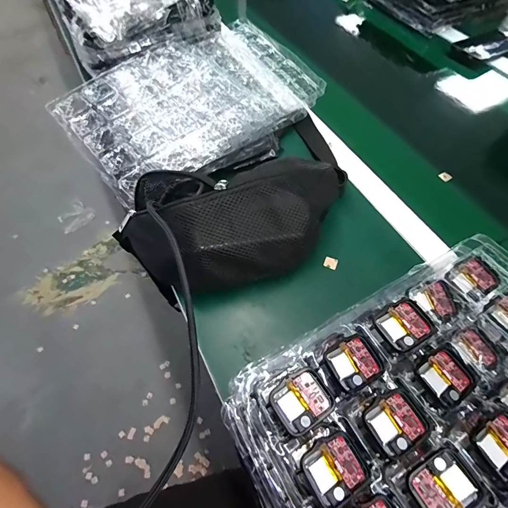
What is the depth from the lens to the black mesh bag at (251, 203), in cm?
41.2
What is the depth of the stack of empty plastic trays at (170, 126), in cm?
55.3
